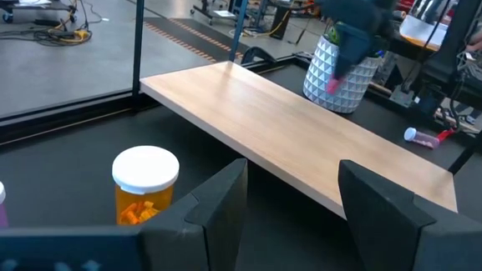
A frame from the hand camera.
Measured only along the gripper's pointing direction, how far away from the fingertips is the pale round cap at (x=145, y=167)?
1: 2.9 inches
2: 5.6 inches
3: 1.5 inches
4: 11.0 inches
1
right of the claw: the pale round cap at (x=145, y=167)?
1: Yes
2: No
2
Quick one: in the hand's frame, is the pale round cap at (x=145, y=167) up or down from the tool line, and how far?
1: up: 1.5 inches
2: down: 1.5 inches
2
